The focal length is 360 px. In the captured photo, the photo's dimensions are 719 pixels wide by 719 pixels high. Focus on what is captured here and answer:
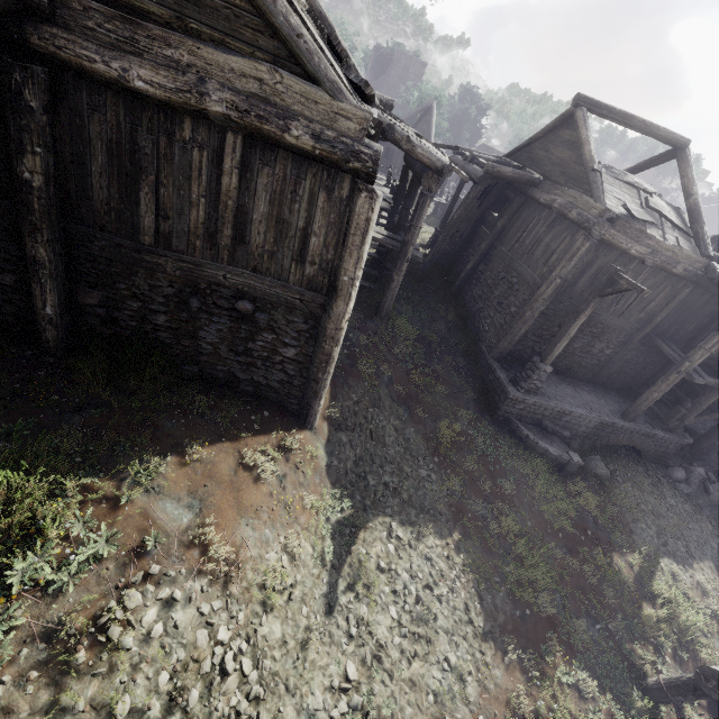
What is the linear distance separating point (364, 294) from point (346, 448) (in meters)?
6.29

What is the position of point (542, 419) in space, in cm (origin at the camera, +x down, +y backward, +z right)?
(216, -1293, 657)

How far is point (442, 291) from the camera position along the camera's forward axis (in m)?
17.7

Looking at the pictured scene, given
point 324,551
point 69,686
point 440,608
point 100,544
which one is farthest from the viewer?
point 440,608

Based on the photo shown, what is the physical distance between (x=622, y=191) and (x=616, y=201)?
0.77 m

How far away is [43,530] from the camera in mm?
4363

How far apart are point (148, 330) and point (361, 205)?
462 centimetres

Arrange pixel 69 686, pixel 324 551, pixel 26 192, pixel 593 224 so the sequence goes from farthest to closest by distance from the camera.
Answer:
pixel 593 224 → pixel 324 551 → pixel 26 192 → pixel 69 686

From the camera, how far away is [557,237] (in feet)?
42.1

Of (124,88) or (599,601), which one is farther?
(599,601)

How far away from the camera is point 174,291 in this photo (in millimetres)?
6434

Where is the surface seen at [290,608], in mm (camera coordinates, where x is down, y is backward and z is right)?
(4180, -6039, -1161)

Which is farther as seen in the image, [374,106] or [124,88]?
[374,106]

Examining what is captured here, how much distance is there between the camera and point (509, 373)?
13758 millimetres

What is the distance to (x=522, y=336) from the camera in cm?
1386

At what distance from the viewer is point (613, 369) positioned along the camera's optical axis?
15.3 m

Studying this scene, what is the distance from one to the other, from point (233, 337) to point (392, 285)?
6374 mm

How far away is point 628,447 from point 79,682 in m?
17.9

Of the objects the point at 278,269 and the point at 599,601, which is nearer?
the point at 278,269

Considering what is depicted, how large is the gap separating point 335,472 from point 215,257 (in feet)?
17.8

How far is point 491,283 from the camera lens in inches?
616

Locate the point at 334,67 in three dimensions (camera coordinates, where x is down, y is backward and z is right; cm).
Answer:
(-399, -492, -35)

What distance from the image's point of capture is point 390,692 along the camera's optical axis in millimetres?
6449
